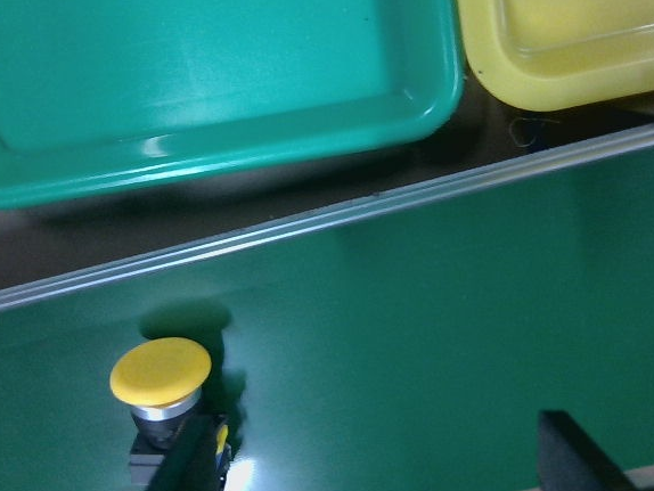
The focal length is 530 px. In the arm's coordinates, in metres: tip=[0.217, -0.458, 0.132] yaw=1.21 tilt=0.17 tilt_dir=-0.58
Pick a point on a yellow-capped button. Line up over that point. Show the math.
Yellow-capped button: pixel (161, 371)
Going straight down, the gripper lands at: (367, 330)
Gap right in the picture ≈ -0.083 m
Gap up in the picture ≈ -0.010 m
Picture right, in the arm's axes = (cos(yaw), sin(yaw)) = (cos(1.21), sin(1.21)) = (0.353, 0.936)
Picture up, in the arm's axes = (-sin(yaw), cos(yaw)) = (-0.936, 0.353)
Move = gap right × picture right + gap up × picture up = -0.083 × (0.353, 0.936) + (-0.010) × (-0.936, 0.353) = (-0.020, -0.081) m
New position = tip + move = (0.217, -0.458) + (-0.020, -0.081) = (0.197, -0.539) m
Length of the move = √((-0.020)² + (-0.081)²) = 0.083 m
Lined up before the move (within 0.02 m)? 0.083 ≥ 0.02, so no
